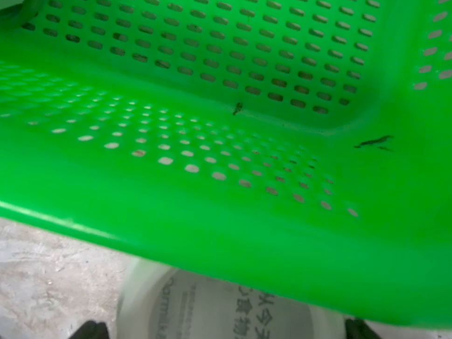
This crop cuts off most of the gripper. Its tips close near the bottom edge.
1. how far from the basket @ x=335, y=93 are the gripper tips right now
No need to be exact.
approx 114mm
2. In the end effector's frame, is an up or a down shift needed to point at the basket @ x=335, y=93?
up
